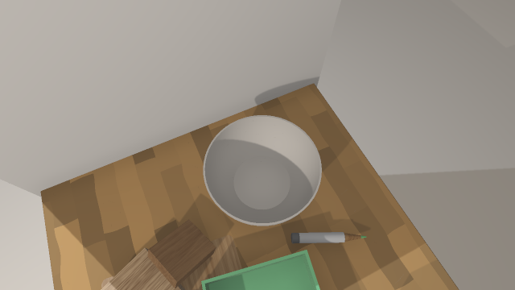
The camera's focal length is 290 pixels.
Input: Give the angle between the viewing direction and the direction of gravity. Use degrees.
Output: 27°
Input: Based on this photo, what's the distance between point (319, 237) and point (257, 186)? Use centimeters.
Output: 13.0 cm
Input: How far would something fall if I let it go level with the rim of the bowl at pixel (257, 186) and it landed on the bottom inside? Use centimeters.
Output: 7.3 cm
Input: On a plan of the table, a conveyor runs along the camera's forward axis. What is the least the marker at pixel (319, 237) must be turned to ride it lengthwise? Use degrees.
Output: 90°
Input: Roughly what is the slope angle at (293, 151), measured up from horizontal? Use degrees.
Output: 58°
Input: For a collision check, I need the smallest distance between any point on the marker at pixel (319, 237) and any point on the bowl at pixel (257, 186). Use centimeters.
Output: 3.3 cm
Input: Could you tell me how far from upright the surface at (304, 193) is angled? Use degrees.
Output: 28°
